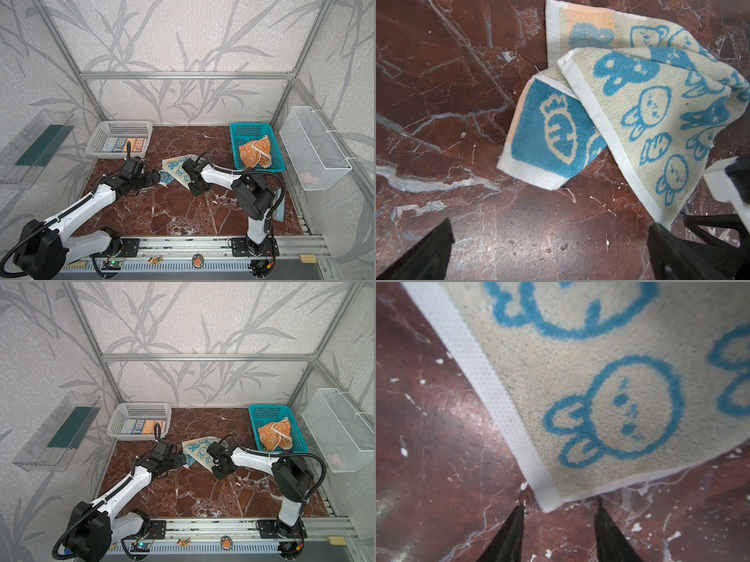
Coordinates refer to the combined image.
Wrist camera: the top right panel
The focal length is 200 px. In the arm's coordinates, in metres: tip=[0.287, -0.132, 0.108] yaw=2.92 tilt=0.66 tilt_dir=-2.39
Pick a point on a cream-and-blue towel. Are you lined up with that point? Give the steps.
Cream-and-blue towel: pixel (650, 116)
Going straight down, the gripper lands at: (503, 186)
Error right in the image ≈ 0.160 m
Error up in the image ≈ 0.064 m
Image right, in the arm's axes = (cos(yaw), sin(yaw)) = (cos(2.92), sin(2.92)) = (-0.976, 0.220)
Image up, in the arm's axes = (-sin(yaw), cos(yaw)) = (-0.220, -0.976)
Move = error right · image right + error up · image up = 0.160 · (-0.976, 0.220) + 0.064 · (-0.220, -0.976) = (-0.170, -0.027) m
New position = tip + move = (0.287, -0.132) + (-0.170, -0.027) = (0.117, -0.159) m
Length of the move = √((-0.170)² + (-0.027)²) = 0.172 m
Lined up (within 0.02 m)? 0.172 ≥ 0.02, so no
